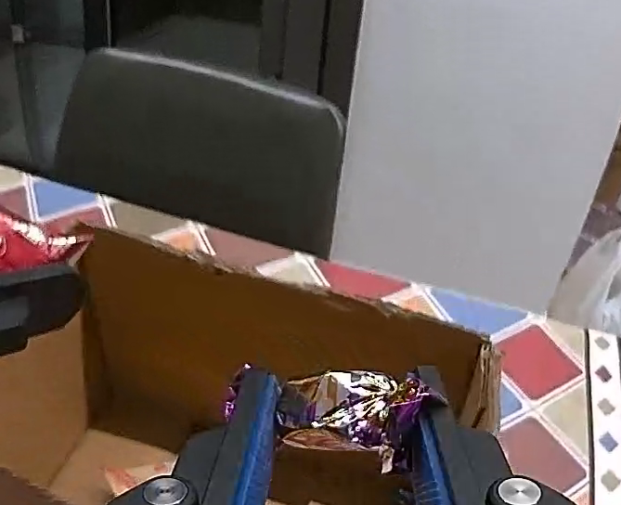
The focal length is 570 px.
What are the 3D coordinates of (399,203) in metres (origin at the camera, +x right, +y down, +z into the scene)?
(0.216, -0.118, 1.374)

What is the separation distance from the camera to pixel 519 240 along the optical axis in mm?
1328

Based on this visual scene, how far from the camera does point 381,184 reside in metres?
1.36

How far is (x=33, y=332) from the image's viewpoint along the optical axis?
129mm

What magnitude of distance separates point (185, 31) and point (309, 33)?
28.52 inches

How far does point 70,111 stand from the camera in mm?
656

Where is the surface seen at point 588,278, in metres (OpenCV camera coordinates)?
(0.711, 0.073, 1.345)

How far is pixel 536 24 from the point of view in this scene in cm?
101.9

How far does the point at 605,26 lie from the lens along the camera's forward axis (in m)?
0.97

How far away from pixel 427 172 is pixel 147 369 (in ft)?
3.48

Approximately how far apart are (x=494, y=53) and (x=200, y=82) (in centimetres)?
72.8

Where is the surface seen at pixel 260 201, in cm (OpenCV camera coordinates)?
(-5.2, -5.2, 59.5)

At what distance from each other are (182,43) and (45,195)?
147.1 cm

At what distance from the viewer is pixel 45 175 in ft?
6.01

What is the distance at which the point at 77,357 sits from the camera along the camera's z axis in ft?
1.07

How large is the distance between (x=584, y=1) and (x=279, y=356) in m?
1.02

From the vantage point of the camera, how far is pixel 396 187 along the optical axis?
1.35 m

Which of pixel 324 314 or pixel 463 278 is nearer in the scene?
pixel 324 314

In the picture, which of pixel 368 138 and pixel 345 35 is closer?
pixel 345 35

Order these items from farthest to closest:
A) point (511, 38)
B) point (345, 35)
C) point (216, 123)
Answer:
point (345, 35) → point (511, 38) → point (216, 123)

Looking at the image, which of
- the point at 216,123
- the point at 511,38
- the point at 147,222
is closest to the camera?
the point at 147,222

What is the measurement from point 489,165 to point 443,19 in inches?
13.86

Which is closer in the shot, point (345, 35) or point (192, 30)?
point (345, 35)
